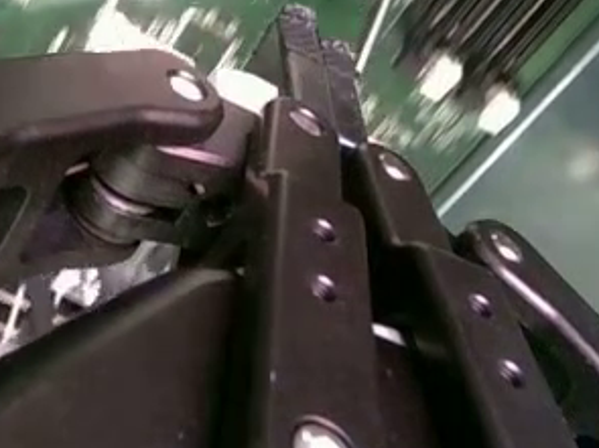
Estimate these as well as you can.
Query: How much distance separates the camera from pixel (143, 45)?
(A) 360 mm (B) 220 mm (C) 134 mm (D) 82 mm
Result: B
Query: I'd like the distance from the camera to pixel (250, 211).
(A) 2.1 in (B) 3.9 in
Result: B
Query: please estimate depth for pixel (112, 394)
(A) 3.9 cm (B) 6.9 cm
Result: B
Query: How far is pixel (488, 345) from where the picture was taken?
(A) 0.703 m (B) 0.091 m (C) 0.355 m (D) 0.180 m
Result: B
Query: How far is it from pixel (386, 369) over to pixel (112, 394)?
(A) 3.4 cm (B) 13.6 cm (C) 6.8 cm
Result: A
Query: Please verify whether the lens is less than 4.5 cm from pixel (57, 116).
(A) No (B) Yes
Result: A
